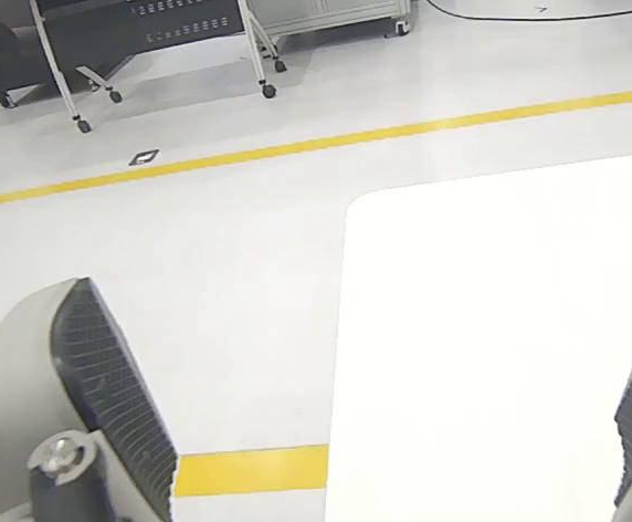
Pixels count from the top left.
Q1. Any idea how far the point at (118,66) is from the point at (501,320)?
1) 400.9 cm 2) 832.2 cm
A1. 1)

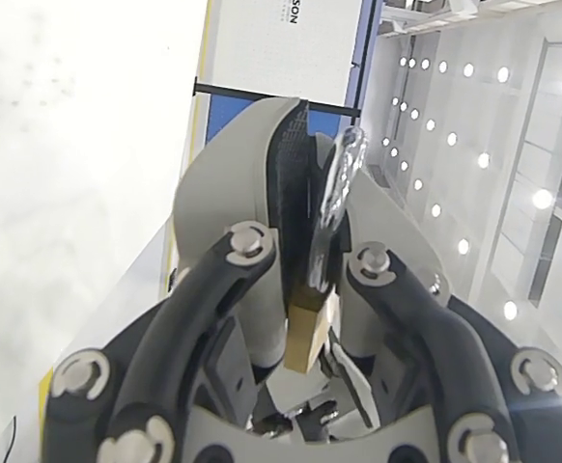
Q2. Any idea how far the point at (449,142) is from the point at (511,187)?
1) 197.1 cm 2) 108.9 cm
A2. 1)

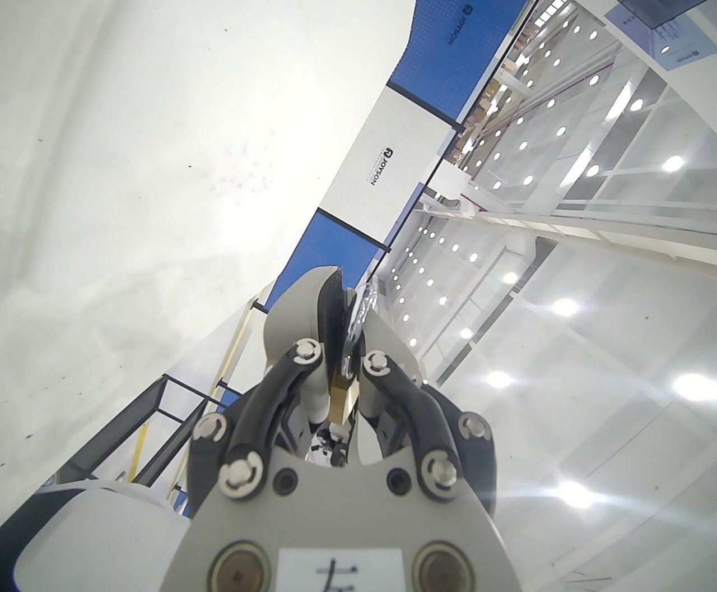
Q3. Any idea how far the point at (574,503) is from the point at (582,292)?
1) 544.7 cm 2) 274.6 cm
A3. 1)

